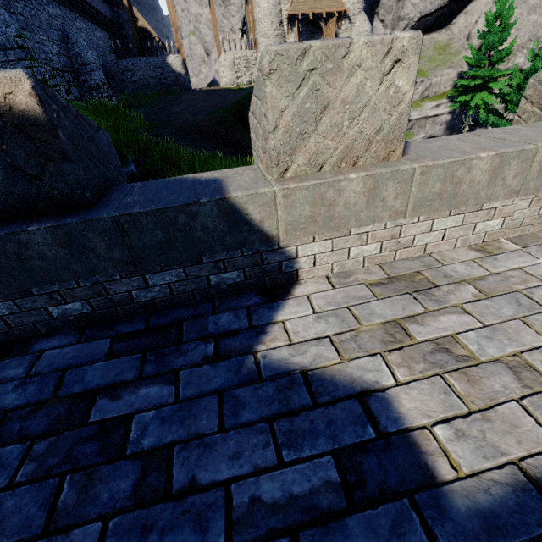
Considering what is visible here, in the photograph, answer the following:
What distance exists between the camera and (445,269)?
2891 mm

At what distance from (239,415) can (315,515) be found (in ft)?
2.23

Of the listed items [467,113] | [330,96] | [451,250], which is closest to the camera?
[330,96]

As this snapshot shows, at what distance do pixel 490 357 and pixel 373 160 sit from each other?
1.97m

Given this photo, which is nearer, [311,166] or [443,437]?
[443,437]

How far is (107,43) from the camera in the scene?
29188mm

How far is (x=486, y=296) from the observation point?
2.54 m

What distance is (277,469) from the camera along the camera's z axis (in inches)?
61.3

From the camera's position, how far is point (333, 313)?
2.51m

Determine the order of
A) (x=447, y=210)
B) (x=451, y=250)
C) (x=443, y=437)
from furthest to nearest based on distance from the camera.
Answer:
1. (x=451, y=250)
2. (x=447, y=210)
3. (x=443, y=437)

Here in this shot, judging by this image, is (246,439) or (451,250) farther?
(451,250)

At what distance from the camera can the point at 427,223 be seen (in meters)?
2.92

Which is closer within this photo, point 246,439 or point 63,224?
point 246,439

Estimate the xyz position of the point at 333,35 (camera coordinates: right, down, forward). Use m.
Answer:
(6.04, -22.87, 26.28)

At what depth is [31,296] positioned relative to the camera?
2438 mm

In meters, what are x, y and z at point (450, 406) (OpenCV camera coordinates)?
(1.16, 0.87, 1.75)

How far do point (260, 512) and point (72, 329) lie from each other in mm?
2378

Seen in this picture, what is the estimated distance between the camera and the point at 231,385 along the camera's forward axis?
2.02m

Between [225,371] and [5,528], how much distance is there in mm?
1389

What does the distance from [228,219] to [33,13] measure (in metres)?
24.4

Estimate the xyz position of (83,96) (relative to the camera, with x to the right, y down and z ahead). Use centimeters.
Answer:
(-1425, -1323, 2059)

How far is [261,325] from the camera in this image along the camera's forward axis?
2.50m

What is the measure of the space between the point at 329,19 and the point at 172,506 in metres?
36.5
